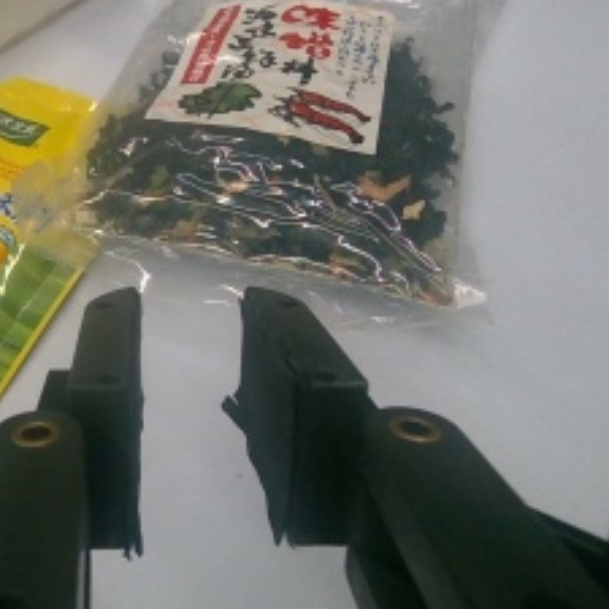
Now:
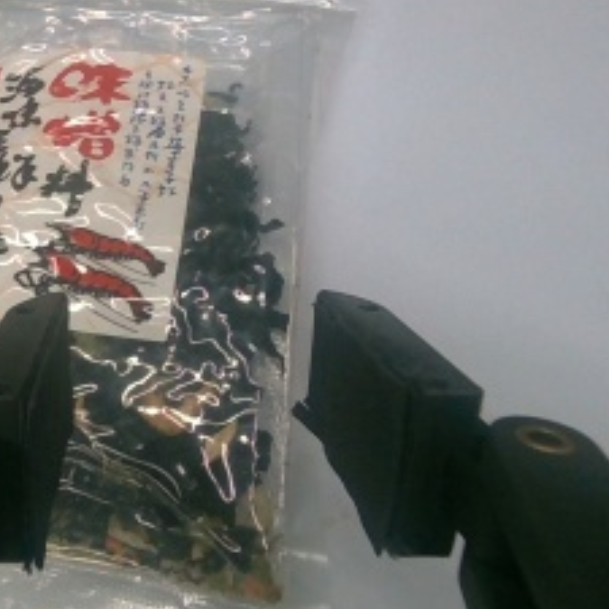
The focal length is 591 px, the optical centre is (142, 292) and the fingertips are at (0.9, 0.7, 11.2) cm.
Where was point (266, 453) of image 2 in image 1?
[442, 223]
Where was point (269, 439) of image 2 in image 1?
[444, 216]
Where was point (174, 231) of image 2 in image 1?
[376, 102]
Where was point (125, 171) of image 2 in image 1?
[339, 67]
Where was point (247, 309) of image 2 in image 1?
[429, 148]
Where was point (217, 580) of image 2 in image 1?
[408, 289]
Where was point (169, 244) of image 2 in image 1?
[373, 108]
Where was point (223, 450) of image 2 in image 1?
[415, 215]
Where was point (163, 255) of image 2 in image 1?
[369, 113]
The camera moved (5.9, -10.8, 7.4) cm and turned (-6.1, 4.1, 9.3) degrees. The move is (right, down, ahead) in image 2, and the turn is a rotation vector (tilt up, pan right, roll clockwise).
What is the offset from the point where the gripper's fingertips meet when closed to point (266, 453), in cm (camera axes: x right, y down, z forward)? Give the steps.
In image 1: (442, 223)
Lens distortion: small
Corrected for the turn = (442, 223) rotated by (6.1, -4.1, -9.3) degrees = (377, 118)
Parallax in y = 118 - 453 = -335 px
Pixels from centre = 118 - 292 = -174 px
Depth = (focal length · move down - pixels from centre · move ahead) / parallax = (591 · (-10.8) - (-174) · 7.4) / (-335) = (-6382.8 - (-1287.6)) / (-335) = -5095.2 / (-335) = 15.2 cm
Right of the camera = (x - centre x) · depth / focal length = (266 - 142) · 15.2 / 591 = 3.2 cm
Down from the camera = (y - centre y) · depth / focal length = (453 - 292) · 15.2 / 591 = 4.1 cm
From the fingertips = (right, down, depth) - fingertips = (3.2, 4.1, 15.2) - (0.9, 0.7, 11.2) = (2.3, 3.4, 4.0) cm
Is that point where the fingertips would close? no
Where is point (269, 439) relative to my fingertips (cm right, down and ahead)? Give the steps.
In image 1: (444, 216)
Lens distortion: small
Corrected for the turn = (444, 216) rotated by (6.1, -4.1, -9.3) degrees = (378, 110)
Parallax in y = 110 - 439 = -329 px
Pixels from centre = 110 - 292 = -182 px
Depth = (focal length · move down - pixels from centre · move ahead) / parallax = (591 · (-10.8) - (-182) · 7.4) / (-329) = (-6382.8 - (-1346.8)) / (-329) = -5036 / (-329) = 15.3 cm
Right of the camera = (x - centre x) · depth / focal length = (269 - 142) · 15.3 / 591 = 3.3 cm
Down from the camera = (y - centre y) · depth / focal length = (439 - 292) · 15.3 / 591 = 3.8 cm
From the fingertips = (right, down, depth) - fingertips = (3.3, 3.8, 15.3) - (0.9, 0.7, 11.2) = (2.4, 3.1, 4.1) cm
Is that point where the fingertips would close? no
